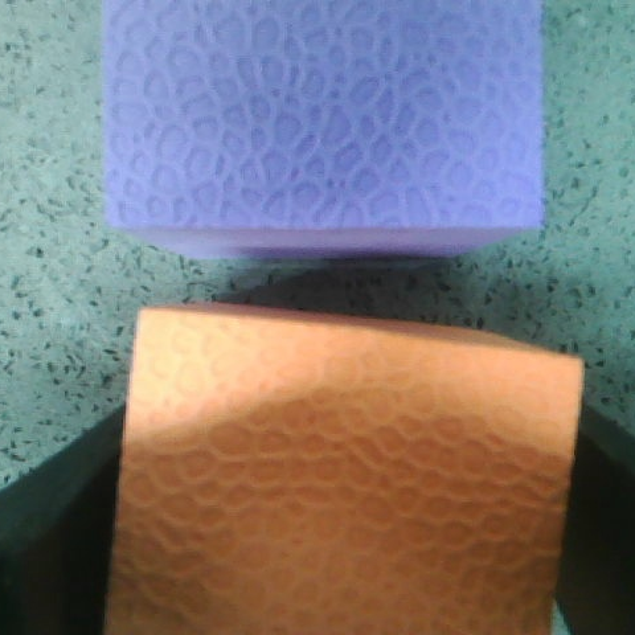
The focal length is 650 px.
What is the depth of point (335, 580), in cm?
8.2
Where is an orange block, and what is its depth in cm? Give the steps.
Pixel: (335, 475)
Endpoints: (123, 465), (564, 507)
Apparent span = √((564 − 123)² + (507 − 465)²) = 443 px
True span ≈ 5.7 cm
Distance from the camera = focal length × true span ÷ apparent span = 650 × 5.7 ÷ 443 = 8.4 cm
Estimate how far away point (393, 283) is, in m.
0.149
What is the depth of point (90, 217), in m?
0.147
